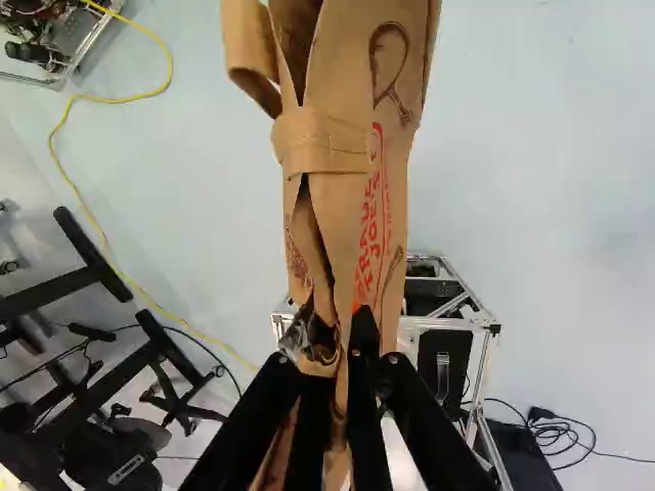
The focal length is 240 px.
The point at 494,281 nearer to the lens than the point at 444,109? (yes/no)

No.

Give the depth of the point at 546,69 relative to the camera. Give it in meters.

0.813 m.

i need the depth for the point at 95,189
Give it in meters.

1.212 m.

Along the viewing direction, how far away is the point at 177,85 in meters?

0.996 m.

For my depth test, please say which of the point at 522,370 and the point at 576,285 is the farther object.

The point at 522,370.

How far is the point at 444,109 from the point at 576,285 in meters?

0.944 m.

